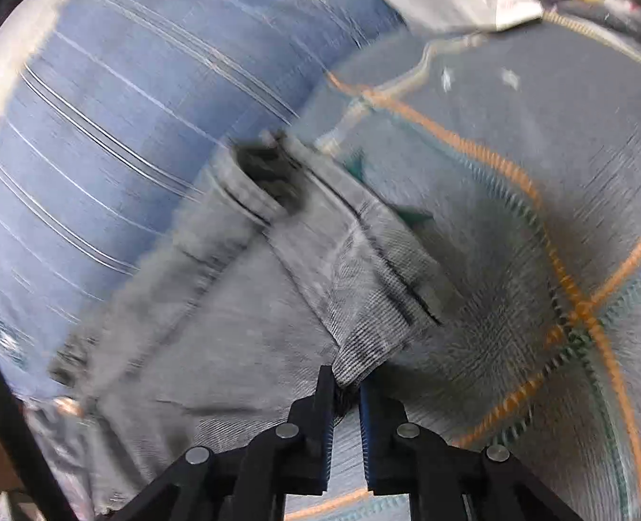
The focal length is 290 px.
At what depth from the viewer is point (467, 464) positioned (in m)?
0.056

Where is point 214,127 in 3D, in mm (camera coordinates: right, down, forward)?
(-141, -178, 340)

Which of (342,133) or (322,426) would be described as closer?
(322,426)

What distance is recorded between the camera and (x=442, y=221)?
14.4 centimetres

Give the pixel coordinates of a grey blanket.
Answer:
(599, 191)

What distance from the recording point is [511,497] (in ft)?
0.129

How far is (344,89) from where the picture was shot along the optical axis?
27.4 cm

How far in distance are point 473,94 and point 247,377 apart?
264mm

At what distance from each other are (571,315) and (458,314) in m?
0.055

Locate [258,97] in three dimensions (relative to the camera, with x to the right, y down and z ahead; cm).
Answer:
(-8.4, -21.4, 33.2)

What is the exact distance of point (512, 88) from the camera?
148 mm

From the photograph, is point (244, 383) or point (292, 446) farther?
point (244, 383)

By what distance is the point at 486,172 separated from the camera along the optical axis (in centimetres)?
13.8

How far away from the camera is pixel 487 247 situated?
0.125m

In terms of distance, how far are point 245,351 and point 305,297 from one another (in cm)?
6.7

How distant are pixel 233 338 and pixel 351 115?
215 millimetres

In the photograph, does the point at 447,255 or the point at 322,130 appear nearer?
the point at 447,255

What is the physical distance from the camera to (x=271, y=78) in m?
0.321
